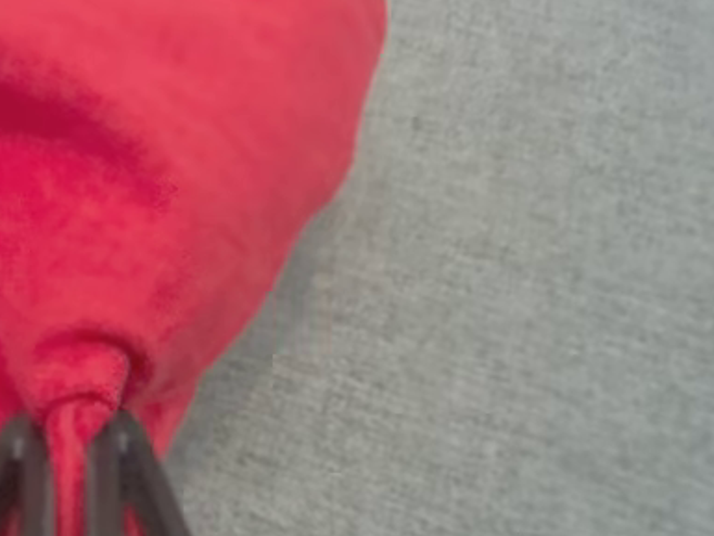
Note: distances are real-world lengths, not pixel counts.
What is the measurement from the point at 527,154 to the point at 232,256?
0.08m

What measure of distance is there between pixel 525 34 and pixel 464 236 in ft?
0.18

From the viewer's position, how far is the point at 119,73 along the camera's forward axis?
107mm

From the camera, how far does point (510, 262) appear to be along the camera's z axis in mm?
165

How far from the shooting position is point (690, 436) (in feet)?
0.51

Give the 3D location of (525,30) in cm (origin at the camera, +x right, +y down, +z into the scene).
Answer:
(3.0, -4.5, 20.3)

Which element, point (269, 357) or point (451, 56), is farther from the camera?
point (451, 56)

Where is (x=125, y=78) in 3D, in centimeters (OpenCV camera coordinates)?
(-2.6, -2.2, 10.7)

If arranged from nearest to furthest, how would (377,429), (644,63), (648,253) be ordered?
(377,429) → (648,253) → (644,63)

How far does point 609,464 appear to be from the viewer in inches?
5.81

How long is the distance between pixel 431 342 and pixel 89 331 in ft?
0.22

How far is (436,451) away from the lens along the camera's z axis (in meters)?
0.14

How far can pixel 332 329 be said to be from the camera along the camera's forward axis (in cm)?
14.8

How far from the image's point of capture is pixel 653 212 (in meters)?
0.18

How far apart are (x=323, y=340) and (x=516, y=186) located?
4.9 centimetres

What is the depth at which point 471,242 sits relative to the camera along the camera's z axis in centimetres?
16.5

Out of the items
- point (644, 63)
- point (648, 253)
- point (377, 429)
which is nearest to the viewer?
point (377, 429)

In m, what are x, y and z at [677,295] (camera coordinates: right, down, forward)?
(0.048, 0.005, 0.170)

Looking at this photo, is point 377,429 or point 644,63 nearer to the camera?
point 377,429

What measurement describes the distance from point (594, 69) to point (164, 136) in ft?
0.38

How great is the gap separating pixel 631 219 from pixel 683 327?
2.1 cm

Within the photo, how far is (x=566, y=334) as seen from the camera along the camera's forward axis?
15.9 cm
